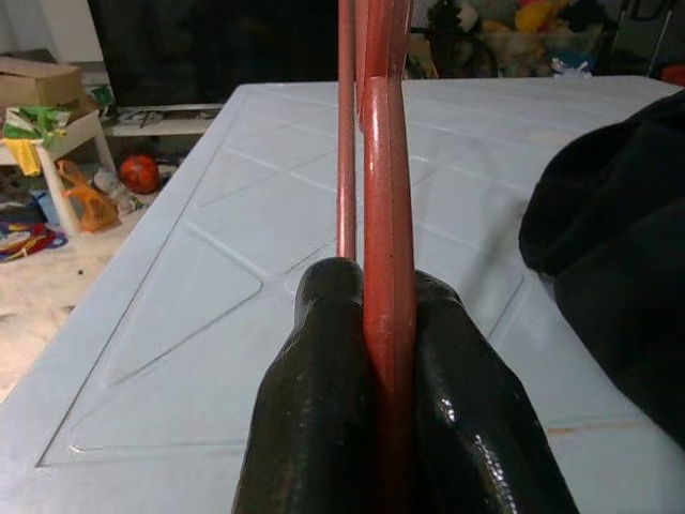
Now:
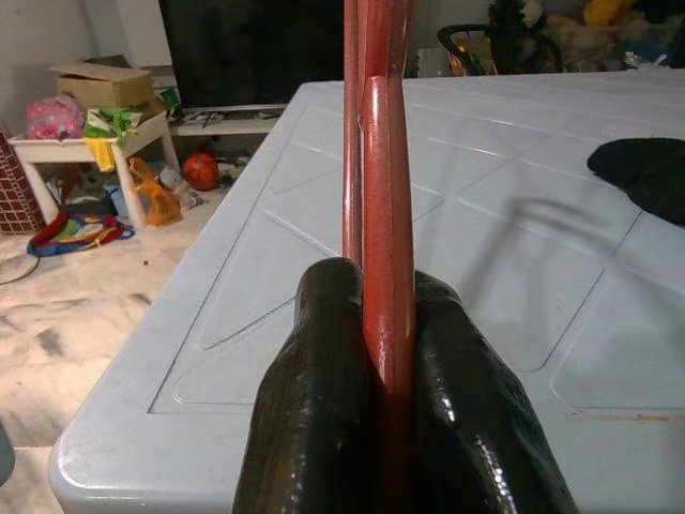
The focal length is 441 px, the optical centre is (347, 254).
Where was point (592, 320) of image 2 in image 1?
[510, 332]
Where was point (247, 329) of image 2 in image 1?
[160, 359]
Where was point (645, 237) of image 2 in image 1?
hidden
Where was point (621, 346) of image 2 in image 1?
[535, 358]
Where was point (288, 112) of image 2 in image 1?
[221, 117]
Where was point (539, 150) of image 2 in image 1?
[469, 156]
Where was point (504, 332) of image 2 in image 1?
hidden
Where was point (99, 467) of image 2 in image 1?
out of view
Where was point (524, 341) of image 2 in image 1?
hidden
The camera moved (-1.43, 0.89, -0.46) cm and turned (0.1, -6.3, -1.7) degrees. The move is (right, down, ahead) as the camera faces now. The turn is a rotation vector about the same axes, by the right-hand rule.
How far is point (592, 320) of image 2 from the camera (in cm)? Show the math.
Same point in image 1: (510, 332)
Lens distortion: small
Corrected for the turn = (510, 332) rotated by (-0.1, 6.3, 1.7) degrees = (565, 342)
Disparity in x = 565 - 592 = -27 px
Pixels from centre = 565 - 347 = 218 px
Depth = (focal length * move right - pixels from centre * move ahead) / disparity = (441 * (-1.43) - 218 * (-0.46)) / (-27) = (-630.63 - (-100.28)) / (-27) = -530.35 / (-27) = 19.6 cm
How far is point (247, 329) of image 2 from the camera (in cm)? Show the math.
Same point in image 1: (160, 359)
Lens distortion: small
Corrected for the turn = (160, 359) rotated by (-0.1, 6.3, 1.7) degrees = (212, 351)
Disparity in x = 212 - 247 = -35 px
Pixels from centre = 212 - 347 = -135 px
Depth = (focal length * move right - pixels from centre * move ahead) / disparity = (441 * (-1.43) - (-135) * (-0.46)) / (-35) = (-630.63 - 62.1) / (-35) = -692.73 / (-35) = 19.8 cm
